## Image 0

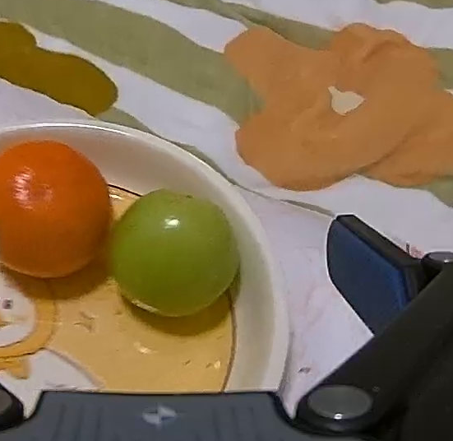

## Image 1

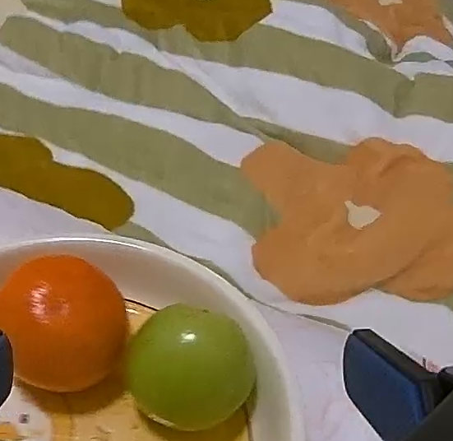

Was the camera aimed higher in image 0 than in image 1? no
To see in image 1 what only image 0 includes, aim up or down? down
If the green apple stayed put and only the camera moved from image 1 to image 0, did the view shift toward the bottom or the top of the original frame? the bottom
